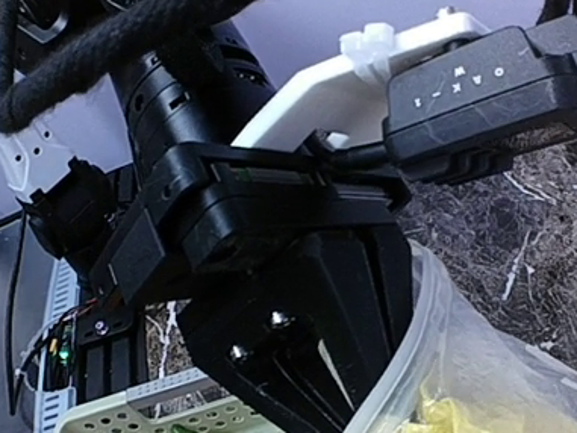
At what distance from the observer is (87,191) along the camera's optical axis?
47.2 centimetres

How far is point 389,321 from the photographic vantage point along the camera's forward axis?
14.1cm

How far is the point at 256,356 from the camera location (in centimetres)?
15.6

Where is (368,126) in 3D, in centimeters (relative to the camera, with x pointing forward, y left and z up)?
(15.1, -2.4, 2.7)

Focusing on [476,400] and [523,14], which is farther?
[523,14]

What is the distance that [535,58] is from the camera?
3.69 inches

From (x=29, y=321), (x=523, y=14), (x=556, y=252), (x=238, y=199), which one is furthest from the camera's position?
(x=523, y=14)

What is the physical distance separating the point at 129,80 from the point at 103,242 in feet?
1.197

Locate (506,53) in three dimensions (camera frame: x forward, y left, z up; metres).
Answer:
(0.098, -0.045, 0.034)

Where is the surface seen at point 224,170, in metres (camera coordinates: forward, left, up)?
(0.127, 0.016, 0.011)

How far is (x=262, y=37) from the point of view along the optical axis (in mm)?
648

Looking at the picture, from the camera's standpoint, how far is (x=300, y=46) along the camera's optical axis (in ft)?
2.191

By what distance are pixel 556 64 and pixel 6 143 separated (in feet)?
1.432

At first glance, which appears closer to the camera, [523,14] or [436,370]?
[436,370]

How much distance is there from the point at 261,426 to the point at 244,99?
0.951ft

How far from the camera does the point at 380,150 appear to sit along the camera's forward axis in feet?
0.452

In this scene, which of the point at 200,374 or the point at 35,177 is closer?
the point at 200,374

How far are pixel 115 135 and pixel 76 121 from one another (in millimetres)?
61

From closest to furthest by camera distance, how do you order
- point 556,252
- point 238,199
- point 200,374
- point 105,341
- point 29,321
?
point 238,199, point 200,374, point 556,252, point 105,341, point 29,321

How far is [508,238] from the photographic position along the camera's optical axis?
45.5 cm

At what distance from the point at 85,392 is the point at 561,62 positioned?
1.590 feet

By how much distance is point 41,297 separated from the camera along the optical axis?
0.572m
